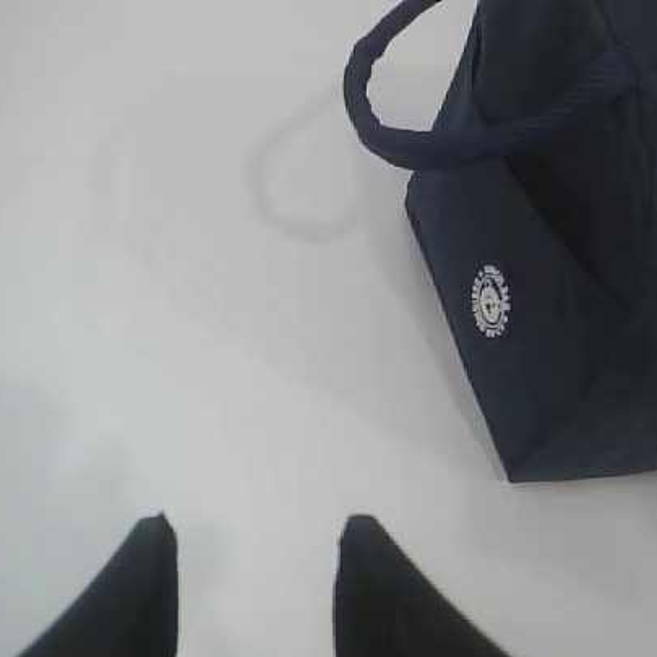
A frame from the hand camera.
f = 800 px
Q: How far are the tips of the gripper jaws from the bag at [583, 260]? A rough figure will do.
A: 23 centimetres
